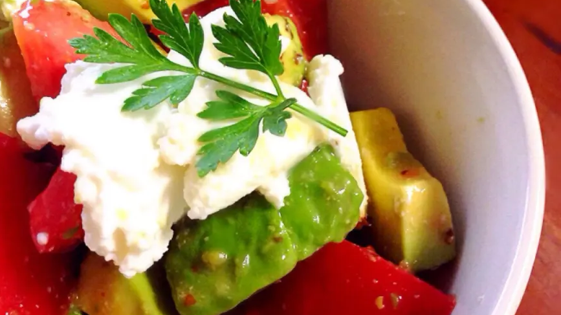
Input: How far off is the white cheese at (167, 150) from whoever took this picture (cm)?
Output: About 20.7 cm.
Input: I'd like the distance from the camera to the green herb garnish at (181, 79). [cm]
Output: About 21.6 cm.
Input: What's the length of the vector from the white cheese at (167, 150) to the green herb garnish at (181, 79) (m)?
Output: About 0.015 m.
